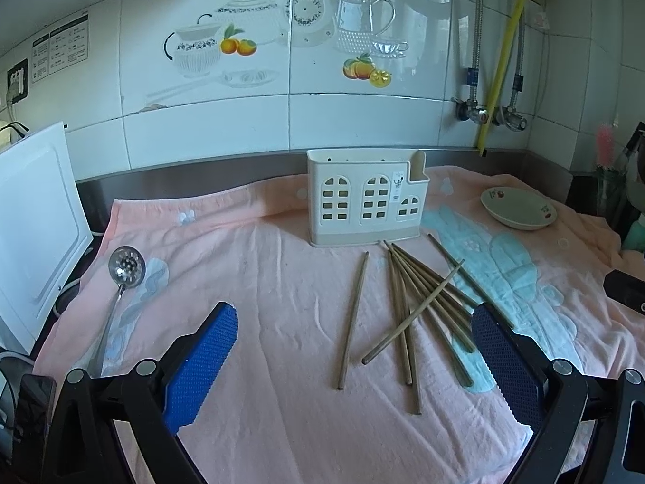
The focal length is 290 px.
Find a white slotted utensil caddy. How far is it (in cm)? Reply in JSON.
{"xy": [366, 193], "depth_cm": 43.4}
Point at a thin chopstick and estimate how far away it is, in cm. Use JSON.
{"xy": [395, 332], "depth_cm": 31.4}
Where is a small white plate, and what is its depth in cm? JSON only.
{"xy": [519, 208], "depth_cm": 60.5}
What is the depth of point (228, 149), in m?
0.497
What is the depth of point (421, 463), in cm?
18.3
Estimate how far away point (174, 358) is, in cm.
7.0
